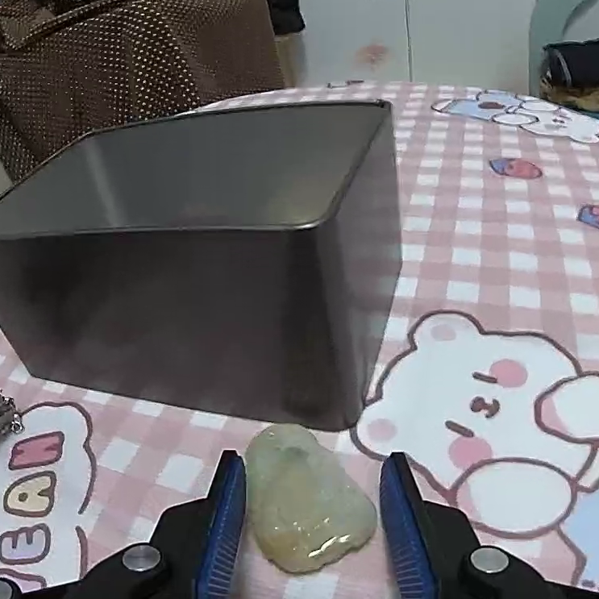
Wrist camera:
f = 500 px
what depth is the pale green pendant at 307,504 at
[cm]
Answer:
I'd estimate 12 centimetres.
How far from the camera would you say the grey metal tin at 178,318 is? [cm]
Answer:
13 centimetres from the camera.
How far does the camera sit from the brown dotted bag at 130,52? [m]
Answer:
0.68 metres or so.
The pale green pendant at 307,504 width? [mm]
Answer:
Just about 30 millimetres.
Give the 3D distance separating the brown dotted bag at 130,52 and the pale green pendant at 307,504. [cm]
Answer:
About 82 centimetres, straight-line.
